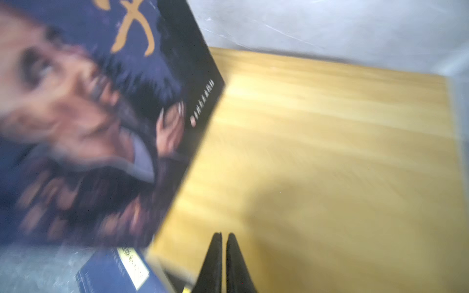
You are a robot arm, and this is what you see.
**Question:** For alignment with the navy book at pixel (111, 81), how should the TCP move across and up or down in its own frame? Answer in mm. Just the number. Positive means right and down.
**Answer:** (-54, -78)

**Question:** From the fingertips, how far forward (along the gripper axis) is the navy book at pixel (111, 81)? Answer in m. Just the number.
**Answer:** 0.026

